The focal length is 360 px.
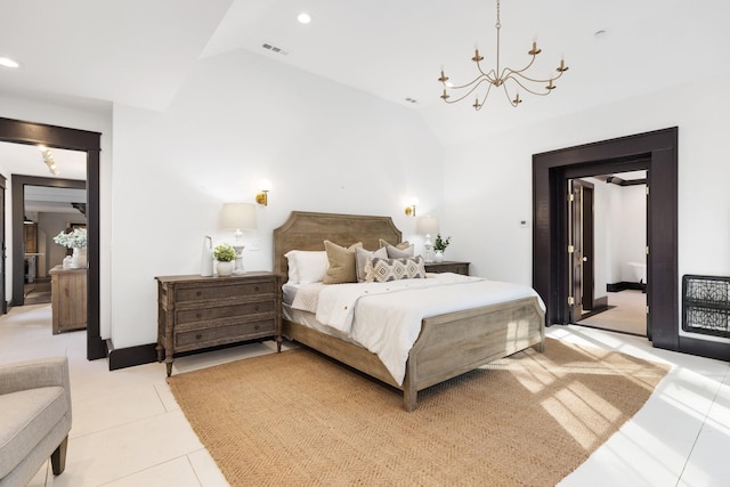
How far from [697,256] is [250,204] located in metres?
4.80

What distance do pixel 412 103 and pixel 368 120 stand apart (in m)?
0.87

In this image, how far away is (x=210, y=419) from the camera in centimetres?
245

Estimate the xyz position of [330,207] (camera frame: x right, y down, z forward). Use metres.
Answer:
(-0.48, -0.50, 4.93)

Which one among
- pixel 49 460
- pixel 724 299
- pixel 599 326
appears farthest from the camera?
pixel 599 326

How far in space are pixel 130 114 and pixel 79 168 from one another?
3.37m

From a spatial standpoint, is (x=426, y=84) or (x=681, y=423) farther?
(x=426, y=84)

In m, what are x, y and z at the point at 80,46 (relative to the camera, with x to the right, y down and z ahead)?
(-1.92, -1.33, 2.43)

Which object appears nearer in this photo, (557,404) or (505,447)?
(505,447)

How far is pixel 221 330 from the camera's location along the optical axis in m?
3.44

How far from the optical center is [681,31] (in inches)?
135

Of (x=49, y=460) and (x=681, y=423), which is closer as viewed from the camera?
(x=49, y=460)

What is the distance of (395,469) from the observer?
6.22 feet

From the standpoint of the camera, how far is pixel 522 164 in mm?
5324

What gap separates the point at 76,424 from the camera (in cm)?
236

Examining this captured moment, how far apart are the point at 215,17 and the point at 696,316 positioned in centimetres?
515

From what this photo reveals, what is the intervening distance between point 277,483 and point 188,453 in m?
0.64

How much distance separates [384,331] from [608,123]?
395cm

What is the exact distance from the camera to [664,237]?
3988mm

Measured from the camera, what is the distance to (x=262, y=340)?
14.0ft

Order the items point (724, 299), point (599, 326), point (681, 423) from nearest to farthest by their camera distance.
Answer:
point (681, 423), point (724, 299), point (599, 326)

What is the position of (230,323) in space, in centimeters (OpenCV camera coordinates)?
(-130, 77, 348)

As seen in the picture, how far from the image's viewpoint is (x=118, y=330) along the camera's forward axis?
350 centimetres
